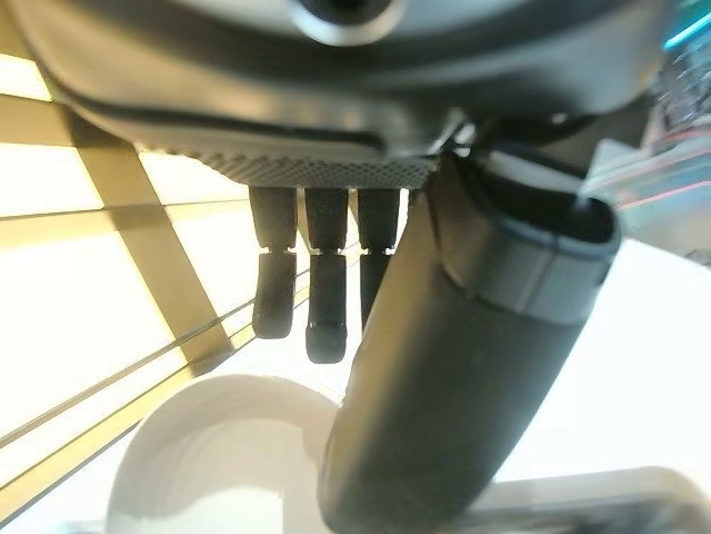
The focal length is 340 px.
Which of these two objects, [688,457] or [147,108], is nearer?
[147,108]

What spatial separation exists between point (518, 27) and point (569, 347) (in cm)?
4.5

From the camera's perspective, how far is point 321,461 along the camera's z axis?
7.26 inches

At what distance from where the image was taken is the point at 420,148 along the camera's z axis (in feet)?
0.190

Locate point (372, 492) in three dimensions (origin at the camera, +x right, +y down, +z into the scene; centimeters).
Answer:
(0.0, 4.3, 6.9)

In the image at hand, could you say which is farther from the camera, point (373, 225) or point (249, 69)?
point (373, 225)

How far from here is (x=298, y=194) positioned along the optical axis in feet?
0.408

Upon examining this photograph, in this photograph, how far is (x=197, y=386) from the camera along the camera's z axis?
179 millimetres

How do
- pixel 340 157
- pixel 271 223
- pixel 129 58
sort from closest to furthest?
pixel 129 58
pixel 340 157
pixel 271 223

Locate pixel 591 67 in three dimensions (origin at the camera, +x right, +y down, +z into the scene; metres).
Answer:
(0.027, -0.027, 0.042)

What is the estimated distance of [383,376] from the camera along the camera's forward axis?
0.061 m

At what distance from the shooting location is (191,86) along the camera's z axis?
4.7cm

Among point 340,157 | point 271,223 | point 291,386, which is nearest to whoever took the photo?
point 340,157

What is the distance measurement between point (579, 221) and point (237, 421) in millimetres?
196

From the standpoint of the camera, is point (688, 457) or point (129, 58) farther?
point (688, 457)

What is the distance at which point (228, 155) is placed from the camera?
0.065m

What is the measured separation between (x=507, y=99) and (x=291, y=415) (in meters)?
0.183

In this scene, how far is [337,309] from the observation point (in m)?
0.139

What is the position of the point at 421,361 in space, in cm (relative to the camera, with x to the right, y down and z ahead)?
(0.8, 1.3, 5.6)

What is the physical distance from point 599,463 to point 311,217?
162 mm

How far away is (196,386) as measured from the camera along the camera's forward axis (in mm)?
179
